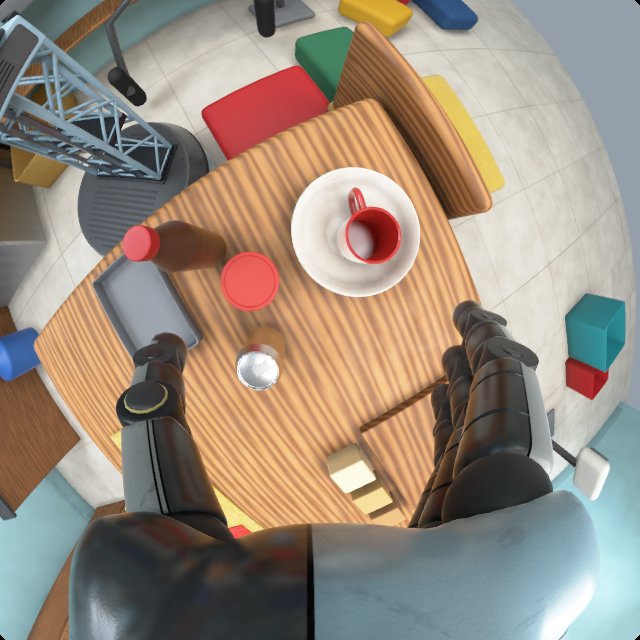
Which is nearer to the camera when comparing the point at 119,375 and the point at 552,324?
the point at 119,375

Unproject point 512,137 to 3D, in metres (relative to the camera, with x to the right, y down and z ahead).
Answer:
(1.165, -1.104, 1.075)

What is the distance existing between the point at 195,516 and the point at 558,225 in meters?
2.102

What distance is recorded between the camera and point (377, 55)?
0.295m

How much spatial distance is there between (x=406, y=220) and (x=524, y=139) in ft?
5.458

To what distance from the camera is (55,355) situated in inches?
15.86

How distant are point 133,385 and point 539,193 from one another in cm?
197.8

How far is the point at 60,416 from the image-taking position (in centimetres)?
113.6

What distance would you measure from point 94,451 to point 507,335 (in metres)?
2.204

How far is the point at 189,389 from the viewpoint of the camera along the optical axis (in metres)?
0.448

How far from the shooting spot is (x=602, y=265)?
1330 millimetres

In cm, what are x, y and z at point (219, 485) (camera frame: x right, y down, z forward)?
(-22.7, 37.4, 50.3)

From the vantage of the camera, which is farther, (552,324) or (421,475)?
(552,324)

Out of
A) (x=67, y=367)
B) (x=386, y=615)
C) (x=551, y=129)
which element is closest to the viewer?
(x=386, y=615)

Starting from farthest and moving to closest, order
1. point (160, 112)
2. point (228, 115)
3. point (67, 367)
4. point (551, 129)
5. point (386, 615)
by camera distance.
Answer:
point (551, 129) > point (160, 112) > point (228, 115) > point (67, 367) > point (386, 615)

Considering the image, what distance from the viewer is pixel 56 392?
1141mm

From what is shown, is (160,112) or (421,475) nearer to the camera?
(421,475)

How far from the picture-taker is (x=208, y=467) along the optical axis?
489 millimetres

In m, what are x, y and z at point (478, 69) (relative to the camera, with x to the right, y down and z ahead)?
(0.995, -1.572, 0.956)

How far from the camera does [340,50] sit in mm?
768

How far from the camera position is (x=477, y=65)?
3.110 feet

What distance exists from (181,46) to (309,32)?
71.8cm

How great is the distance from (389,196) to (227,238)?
0.263m
